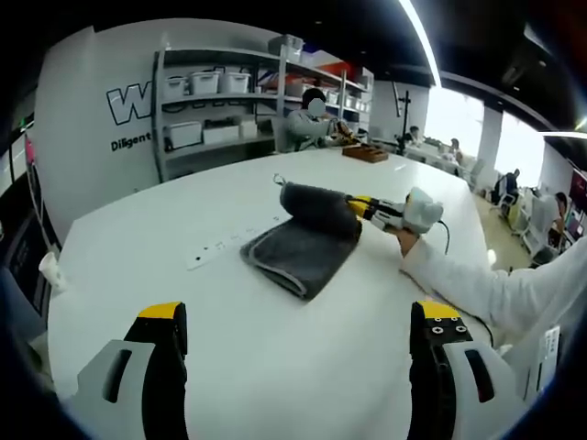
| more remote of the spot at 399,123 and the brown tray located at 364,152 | The spot at 399,123 |
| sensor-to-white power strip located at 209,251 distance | 0.4 m |
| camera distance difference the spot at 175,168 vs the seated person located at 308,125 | 0.6 m |
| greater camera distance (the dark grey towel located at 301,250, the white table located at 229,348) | The dark grey towel |
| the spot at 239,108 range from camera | 2.4 m |
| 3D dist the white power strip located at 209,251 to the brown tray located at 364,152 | 1.2 m |
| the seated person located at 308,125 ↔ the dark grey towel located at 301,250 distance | 1.4 m |
